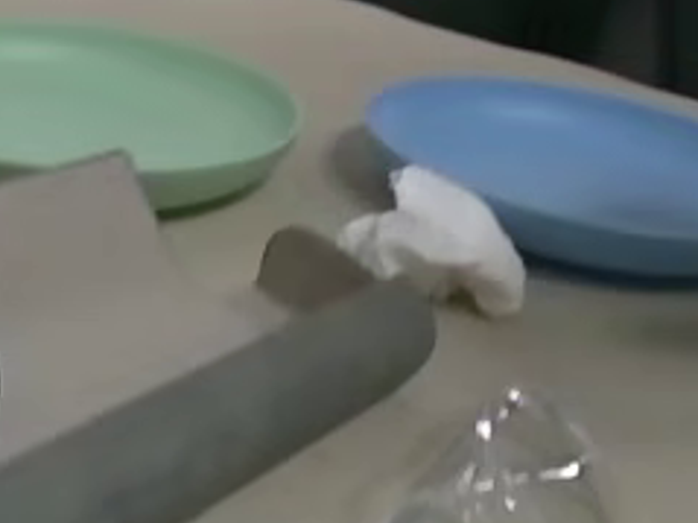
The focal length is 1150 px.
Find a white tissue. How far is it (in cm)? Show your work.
Location: (442, 238)
Opposite edges: (383, 213), (524, 284)
Span in pixels = sqrt((524 - 383)^2 + (284 - 213)^2) = 158 px
Actual span ≈ 4.6 cm
Distance from the camera = focal length * actual span / span in pixels = 1150 * 4.6 / 158 = 33.5 cm
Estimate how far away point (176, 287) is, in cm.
30.2
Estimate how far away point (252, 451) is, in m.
0.23
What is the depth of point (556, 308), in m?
0.34
